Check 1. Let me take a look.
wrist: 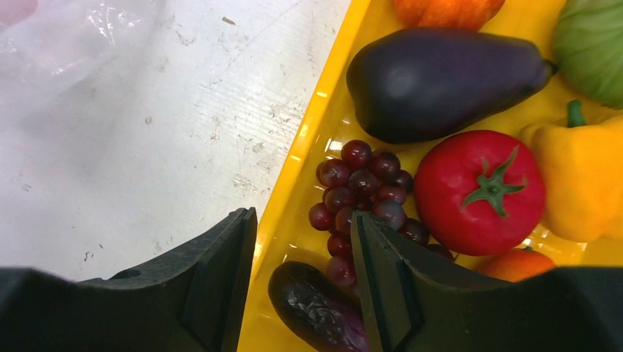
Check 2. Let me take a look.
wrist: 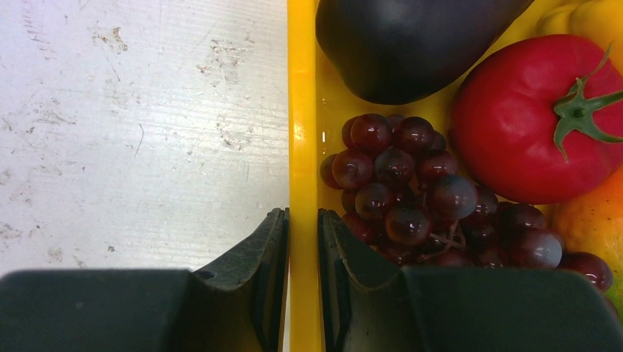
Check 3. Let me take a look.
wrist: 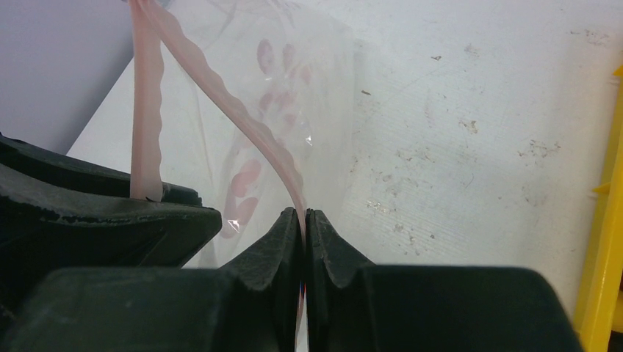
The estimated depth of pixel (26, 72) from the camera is 436 millimeters.
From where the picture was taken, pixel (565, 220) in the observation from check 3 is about 293 millimeters away.
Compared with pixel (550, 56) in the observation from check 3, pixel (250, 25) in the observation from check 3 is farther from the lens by 133 millimeters.
